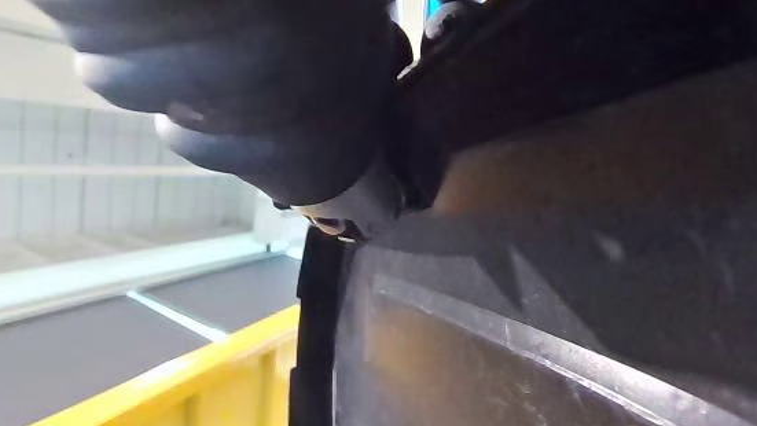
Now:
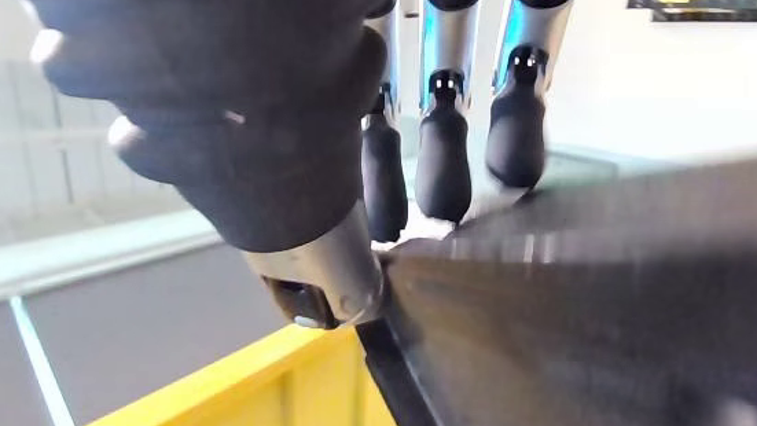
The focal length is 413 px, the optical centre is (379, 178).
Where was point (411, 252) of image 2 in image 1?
moved
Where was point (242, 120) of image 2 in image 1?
moved
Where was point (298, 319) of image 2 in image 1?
on the gripper
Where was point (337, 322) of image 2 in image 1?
on the gripper
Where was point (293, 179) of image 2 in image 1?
on the gripper
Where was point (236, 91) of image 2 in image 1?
on the gripper
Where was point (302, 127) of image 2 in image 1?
on the gripper
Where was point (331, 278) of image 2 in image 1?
on the gripper
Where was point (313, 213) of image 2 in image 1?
on the gripper
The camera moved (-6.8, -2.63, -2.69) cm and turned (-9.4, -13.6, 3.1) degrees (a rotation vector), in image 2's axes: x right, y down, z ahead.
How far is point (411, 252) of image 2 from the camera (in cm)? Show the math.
Same point in image 1: it moved, so can't triangulate
Estimated depth ≈ 10.8 cm
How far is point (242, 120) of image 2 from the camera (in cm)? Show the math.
Same point in image 1: it moved, so can't triangulate
Estimated depth ≈ 5.2 cm
